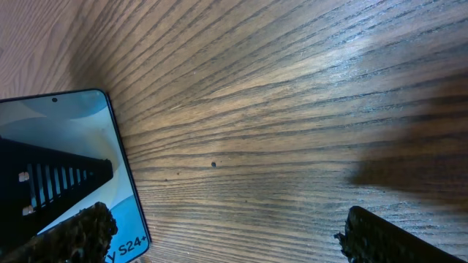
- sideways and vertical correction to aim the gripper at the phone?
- Left 5.1 inches / up 0.1 inches
